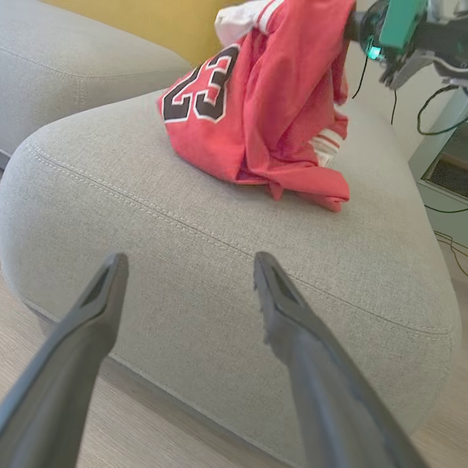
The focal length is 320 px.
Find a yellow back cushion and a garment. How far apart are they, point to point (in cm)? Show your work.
Yellow back cushion: pixel (170, 21), depth ≈ 97.1 cm
Garment: pixel (248, 108), depth ≈ 28.3 cm
Offset across the image ≈ 53.8 cm
Depth offset = 97.1 - 28.3 = 68.8 cm
Total distance = √(offset across the image² + depth offset²) = √(53.8² + 68.8²) = 87.3 cm
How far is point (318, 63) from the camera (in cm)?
26.8
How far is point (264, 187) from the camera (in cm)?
34.6
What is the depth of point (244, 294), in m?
0.288
